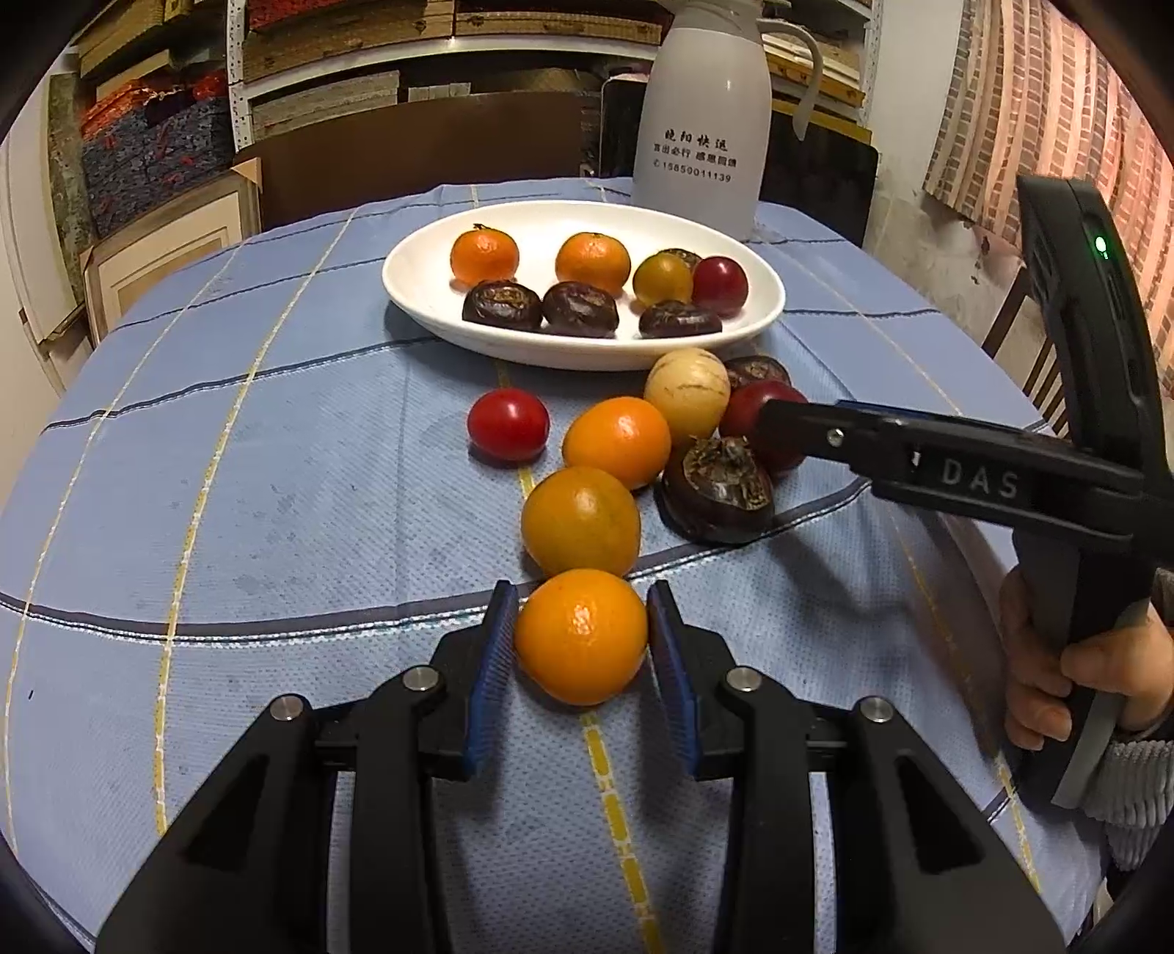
Operator: In a mirrored, selfie-style preview of this shot, which way from the small red tomato at <508, 424> is the white jug: left or right?
Robot: left
Operator: Tap the small red tomato at <508, 424> on its right side, camera view. Does the small red tomato at <508, 424> end up farther or closer, relative to the pale fruit at <687, 393>?
Robot: farther
